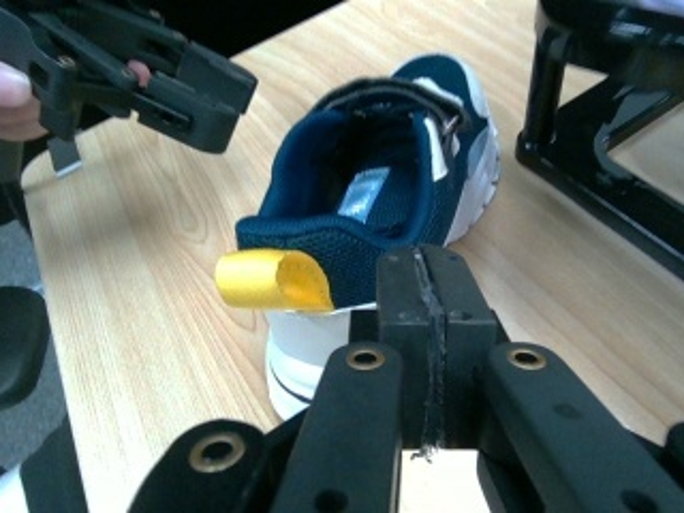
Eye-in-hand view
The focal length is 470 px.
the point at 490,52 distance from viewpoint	33.9 cm
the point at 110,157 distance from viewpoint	36.6 cm
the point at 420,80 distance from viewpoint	26.8 cm
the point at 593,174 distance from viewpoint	24.0 cm
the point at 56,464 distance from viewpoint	29.6 cm
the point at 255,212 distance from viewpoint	29.8 cm
